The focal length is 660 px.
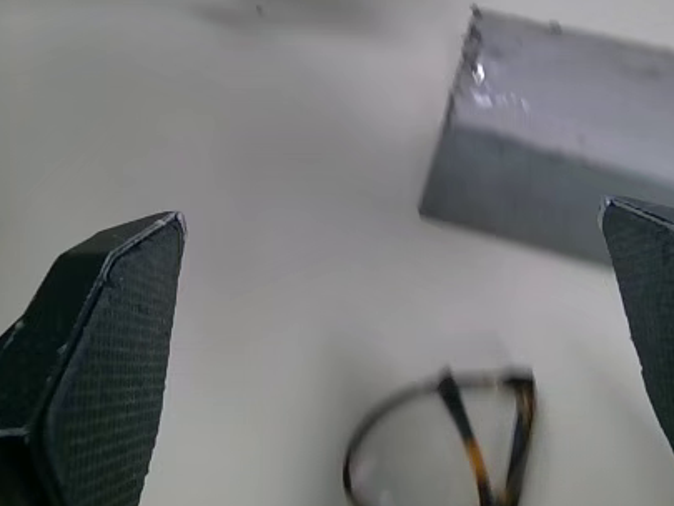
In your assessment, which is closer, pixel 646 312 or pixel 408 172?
pixel 646 312

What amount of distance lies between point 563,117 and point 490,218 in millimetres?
93

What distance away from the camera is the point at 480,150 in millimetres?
224

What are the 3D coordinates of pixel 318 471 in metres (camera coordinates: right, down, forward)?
(-0.005, 0.056, 0.175)

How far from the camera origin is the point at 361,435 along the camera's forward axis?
18.4 centimetres

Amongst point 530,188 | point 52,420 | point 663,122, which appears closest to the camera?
point 52,420

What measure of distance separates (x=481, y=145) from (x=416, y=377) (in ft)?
0.266

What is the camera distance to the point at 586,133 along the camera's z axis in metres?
0.304

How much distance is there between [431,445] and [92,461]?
0.131 meters

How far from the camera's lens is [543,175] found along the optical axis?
0.739 ft

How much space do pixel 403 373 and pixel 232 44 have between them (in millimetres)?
203

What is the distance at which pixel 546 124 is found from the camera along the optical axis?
0.989 ft

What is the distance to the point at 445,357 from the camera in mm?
205

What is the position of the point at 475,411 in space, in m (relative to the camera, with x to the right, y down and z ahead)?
(0.039, 0.045, 0.193)

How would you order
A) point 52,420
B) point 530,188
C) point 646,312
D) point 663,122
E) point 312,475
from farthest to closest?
1. point 663,122
2. point 530,188
3. point 312,475
4. point 646,312
5. point 52,420

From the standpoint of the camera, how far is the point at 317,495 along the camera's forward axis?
0.170 meters

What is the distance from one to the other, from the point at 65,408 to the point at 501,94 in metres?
0.276

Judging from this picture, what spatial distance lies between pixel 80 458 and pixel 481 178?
0.621 feet

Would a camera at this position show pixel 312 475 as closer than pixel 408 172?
Yes

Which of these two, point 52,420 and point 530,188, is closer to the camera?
point 52,420

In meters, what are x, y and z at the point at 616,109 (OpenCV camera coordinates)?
(0.128, -0.066, 0.297)

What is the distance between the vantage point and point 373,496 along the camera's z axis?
17.2 cm

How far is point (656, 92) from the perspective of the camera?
290 millimetres
